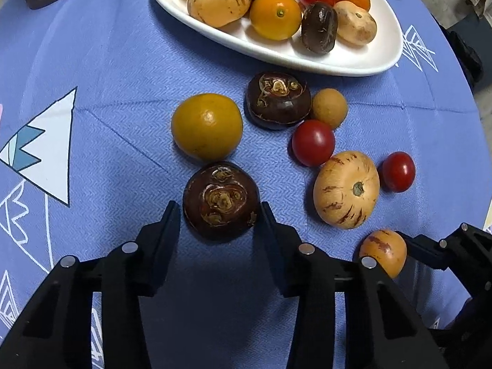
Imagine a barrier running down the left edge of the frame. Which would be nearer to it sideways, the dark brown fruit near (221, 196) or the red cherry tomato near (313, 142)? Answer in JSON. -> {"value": "the dark brown fruit"}
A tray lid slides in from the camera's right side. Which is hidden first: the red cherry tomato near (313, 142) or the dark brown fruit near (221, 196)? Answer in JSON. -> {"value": "the red cherry tomato"}
